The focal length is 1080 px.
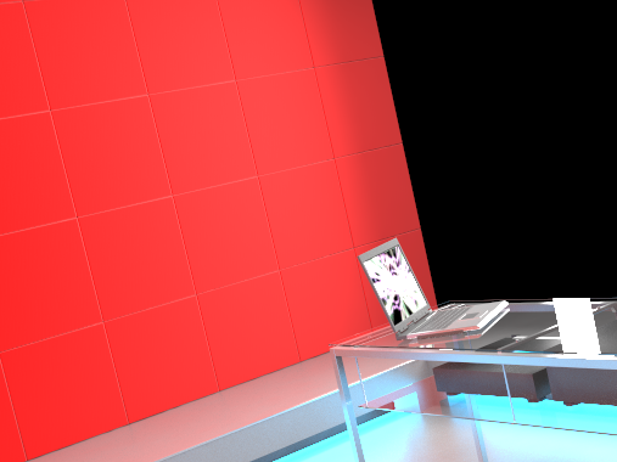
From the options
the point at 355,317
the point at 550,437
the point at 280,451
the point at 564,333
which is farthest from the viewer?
the point at 355,317

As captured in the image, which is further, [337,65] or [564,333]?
[337,65]

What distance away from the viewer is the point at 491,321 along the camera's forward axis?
10.8 feet

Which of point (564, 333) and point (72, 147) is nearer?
point (564, 333)

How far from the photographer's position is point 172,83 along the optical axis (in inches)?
211

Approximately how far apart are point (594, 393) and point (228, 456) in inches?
81.0

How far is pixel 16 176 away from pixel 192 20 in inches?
47.9

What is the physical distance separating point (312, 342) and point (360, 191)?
0.89 metres

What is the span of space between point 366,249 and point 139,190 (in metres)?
1.38

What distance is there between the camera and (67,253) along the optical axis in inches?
197

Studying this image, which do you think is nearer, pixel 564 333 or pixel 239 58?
pixel 564 333

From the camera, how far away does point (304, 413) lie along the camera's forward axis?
186 inches

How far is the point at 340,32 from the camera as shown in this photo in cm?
596

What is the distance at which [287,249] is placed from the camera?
5674mm

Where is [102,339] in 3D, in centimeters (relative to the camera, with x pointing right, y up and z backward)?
(-95, -51, -507)

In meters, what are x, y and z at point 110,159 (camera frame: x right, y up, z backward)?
(-0.93, 0.33, -5.16)

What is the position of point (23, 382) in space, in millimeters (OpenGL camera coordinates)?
(-1260, -674, -4856)

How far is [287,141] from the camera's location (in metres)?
5.72

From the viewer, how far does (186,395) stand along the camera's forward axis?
17.4ft

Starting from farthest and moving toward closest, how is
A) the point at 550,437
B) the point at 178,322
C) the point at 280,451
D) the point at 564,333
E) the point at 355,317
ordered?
the point at 355,317 > the point at 178,322 > the point at 280,451 > the point at 550,437 > the point at 564,333

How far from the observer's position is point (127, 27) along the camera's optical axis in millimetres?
5251

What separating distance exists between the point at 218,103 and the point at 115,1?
701 millimetres

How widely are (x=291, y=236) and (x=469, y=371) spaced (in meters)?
2.56
